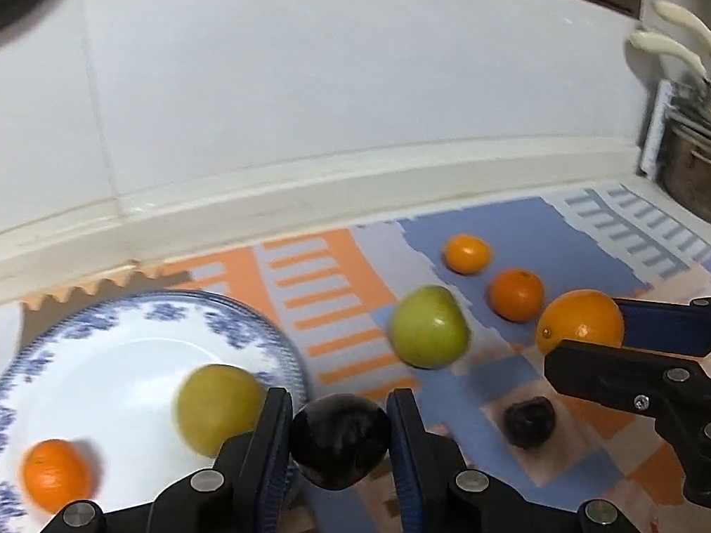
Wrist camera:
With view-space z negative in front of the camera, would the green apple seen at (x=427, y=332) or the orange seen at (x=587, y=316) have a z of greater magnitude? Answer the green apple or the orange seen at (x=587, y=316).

the green apple

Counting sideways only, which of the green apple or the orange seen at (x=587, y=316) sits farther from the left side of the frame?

the orange

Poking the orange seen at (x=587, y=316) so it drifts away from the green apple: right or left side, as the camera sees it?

left

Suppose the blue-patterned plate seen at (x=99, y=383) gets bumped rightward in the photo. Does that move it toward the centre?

yes

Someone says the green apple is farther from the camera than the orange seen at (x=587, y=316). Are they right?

yes

